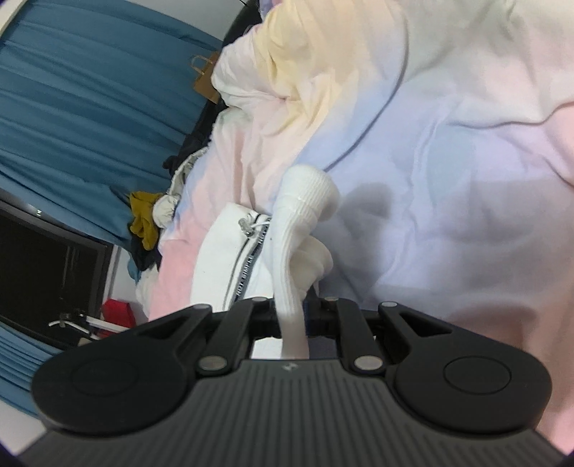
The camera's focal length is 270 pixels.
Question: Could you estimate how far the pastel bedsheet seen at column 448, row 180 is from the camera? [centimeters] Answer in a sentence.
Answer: It's roughly 13 cm from the lens.

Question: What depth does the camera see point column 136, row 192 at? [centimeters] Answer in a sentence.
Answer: It's 123 cm away.

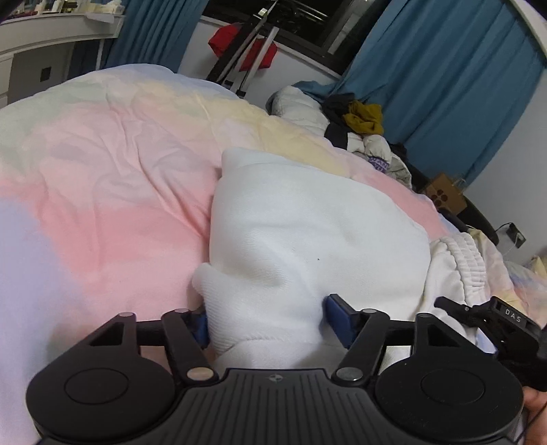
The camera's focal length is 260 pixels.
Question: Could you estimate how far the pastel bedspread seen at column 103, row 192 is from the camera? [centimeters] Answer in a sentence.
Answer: It's roughly 18 cm from the lens.

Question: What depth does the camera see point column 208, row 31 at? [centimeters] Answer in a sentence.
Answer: It's 124 cm away.

